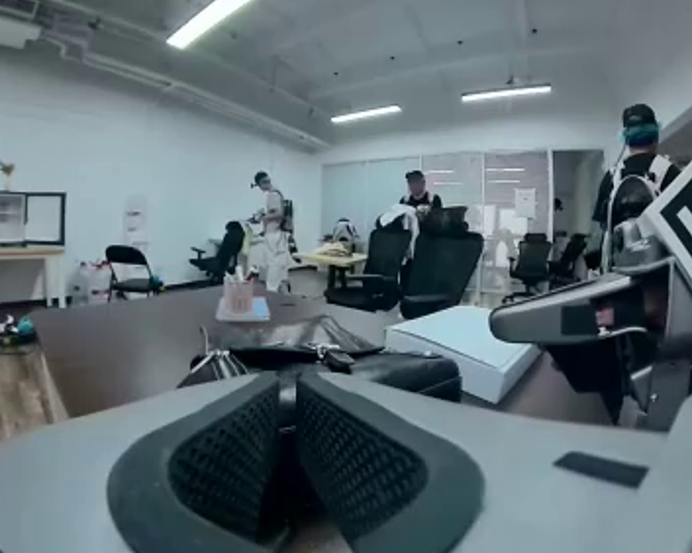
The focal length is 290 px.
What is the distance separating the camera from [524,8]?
260.4 cm

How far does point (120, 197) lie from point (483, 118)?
226.53 inches

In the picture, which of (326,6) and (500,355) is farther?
(326,6)

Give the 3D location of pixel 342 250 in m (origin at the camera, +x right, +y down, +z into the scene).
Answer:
(-0.038, -0.287, 3.243)

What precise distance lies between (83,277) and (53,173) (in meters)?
1.216

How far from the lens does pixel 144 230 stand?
3133 millimetres

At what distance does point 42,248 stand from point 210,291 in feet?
6.755

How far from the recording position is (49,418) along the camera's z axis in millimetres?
992

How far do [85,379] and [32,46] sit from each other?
396.6 cm

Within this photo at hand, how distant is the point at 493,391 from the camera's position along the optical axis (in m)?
0.472

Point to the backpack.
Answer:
[324, 359]

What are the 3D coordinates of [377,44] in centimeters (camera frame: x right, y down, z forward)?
(60.3, -335.0, 357.8)

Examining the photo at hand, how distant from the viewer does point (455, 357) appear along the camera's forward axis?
20.25 inches

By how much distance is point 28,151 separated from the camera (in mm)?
1774

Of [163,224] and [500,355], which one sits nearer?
[500,355]

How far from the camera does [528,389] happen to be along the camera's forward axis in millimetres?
515

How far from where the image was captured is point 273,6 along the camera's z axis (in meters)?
2.583

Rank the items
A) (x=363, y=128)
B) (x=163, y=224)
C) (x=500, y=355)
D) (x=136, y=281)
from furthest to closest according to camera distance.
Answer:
(x=363, y=128)
(x=163, y=224)
(x=136, y=281)
(x=500, y=355)
